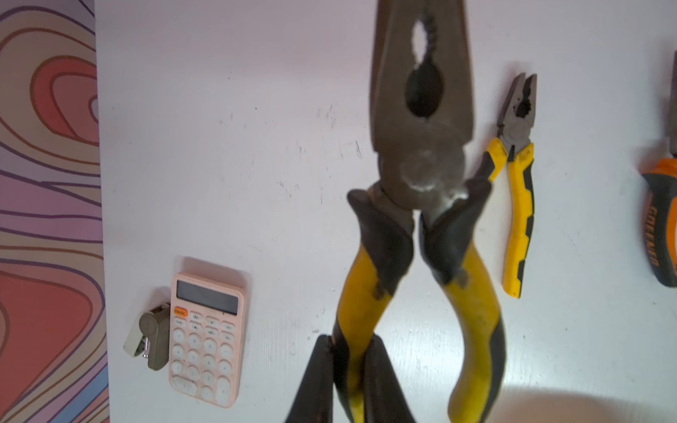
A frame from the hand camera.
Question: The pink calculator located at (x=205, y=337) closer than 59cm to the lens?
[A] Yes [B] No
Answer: [A]

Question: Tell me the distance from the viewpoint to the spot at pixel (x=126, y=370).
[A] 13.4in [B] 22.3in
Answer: [A]

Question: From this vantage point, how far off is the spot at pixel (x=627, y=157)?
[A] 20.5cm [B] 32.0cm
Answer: [A]

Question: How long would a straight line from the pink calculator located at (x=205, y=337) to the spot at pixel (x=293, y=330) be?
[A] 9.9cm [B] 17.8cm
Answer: [A]

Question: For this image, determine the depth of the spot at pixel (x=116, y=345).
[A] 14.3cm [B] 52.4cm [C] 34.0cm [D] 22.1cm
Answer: [C]

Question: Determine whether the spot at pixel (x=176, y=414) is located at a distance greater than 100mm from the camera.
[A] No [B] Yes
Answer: [B]

